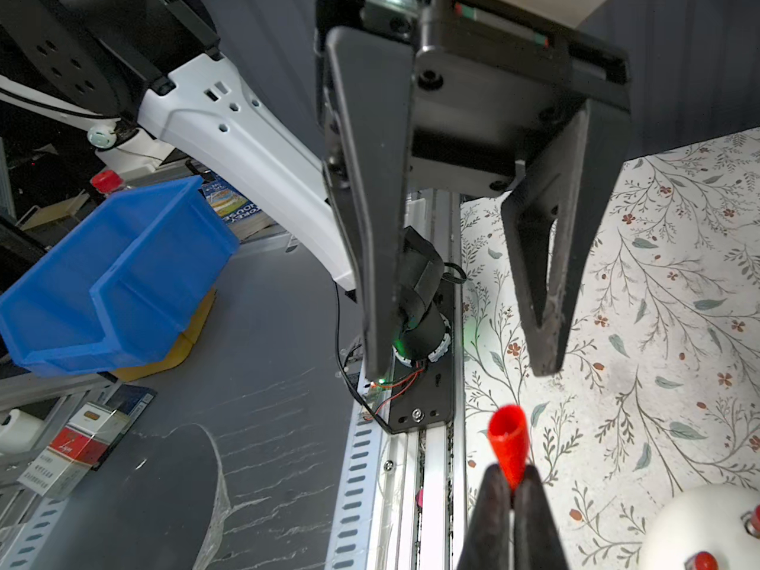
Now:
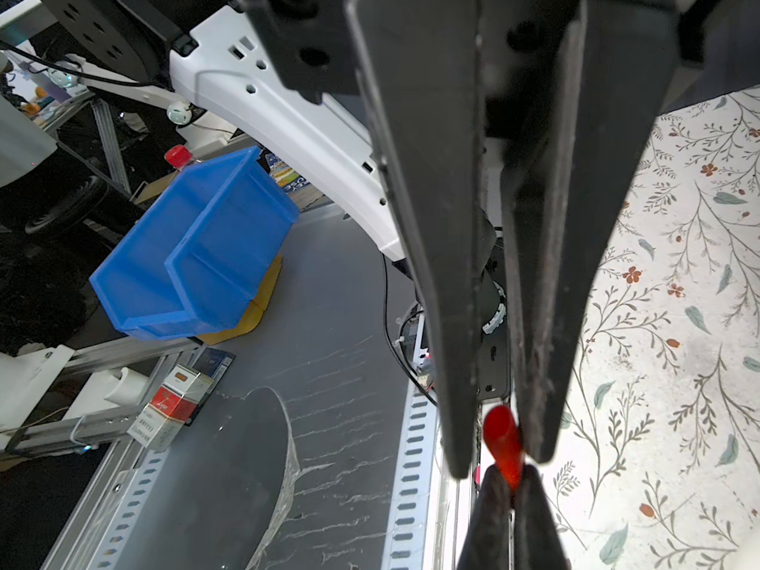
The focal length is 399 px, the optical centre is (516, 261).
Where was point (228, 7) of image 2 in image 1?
[205, 55]
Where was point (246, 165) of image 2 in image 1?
[187, 194]
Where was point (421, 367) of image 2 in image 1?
[366, 395]
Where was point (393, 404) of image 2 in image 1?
[336, 434]
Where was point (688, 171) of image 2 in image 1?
[612, 220]
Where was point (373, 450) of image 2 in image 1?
[313, 481]
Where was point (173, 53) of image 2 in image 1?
[150, 92]
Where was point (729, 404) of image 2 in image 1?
[644, 417]
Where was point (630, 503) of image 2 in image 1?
[561, 509]
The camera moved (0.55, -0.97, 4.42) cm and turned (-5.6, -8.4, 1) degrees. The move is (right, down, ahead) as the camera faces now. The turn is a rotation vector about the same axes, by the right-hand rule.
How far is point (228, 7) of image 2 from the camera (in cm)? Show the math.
Match in image 1: (205, 55)
Lens distortion: small, but non-square pixels can throw off triangulation
Estimated depth: about 25.4 cm
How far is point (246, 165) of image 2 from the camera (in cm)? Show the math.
Match in image 1: (187, 194)
Lens distortion: small
Corrected for the turn = (187, 194) rotated by (5.6, 8.4, -1) degrees = (269, 167)
Parallax in x = 269 - 246 = 23 px
Pixels from centre = 269 - 516 = -247 px
Depth = (focal length * move right - pixels from centre * move ahead) / parallax = (399 * 0.55 - (-247) * 4.42) / 23 = (219.45 - (-1091.74)) / 23 = 1311.19 / 23 = 57.0 cm
